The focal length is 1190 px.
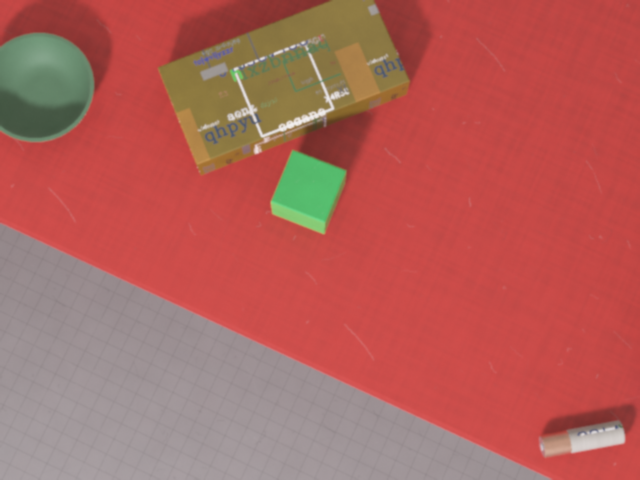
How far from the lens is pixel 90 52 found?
1.02m

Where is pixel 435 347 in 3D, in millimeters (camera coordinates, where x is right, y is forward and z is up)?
(94, 974, -88)

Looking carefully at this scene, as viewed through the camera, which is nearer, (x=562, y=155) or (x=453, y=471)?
(x=562, y=155)

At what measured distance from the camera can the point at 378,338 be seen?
975mm

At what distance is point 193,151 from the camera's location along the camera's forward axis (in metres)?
0.96

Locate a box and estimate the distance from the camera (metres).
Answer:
(283, 81), 0.977 metres

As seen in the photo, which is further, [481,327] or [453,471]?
[453,471]

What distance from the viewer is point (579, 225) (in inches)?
39.14

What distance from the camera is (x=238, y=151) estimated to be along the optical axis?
0.97 meters

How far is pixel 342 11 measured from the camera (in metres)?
0.99

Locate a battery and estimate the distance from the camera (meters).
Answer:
(581,439), 0.942 meters

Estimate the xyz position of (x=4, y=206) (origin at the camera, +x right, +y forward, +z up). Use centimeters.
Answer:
(-26.3, 99.3, 2.8)

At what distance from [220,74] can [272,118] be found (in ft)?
0.19

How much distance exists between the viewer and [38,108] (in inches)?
39.60

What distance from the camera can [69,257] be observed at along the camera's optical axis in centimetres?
160.4

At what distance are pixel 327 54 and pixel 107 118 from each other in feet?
0.64

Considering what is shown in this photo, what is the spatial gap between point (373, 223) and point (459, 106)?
12.6 centimetres

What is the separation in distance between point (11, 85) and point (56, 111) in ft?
0.15
